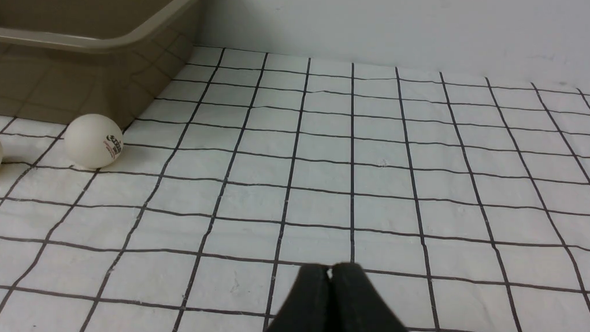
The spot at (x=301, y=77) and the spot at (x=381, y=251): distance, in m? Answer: Approximately 0.262 m.
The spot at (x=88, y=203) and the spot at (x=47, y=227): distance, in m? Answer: Approximately 0.032 m.
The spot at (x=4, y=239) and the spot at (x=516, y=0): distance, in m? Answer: Approximately 0.495 m.
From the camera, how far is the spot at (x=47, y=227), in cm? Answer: Roughly 34.9 cm.
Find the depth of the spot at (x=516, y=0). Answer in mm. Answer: Roughly 524 mm from the viewpoint.
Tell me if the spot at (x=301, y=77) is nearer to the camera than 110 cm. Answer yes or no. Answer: yes
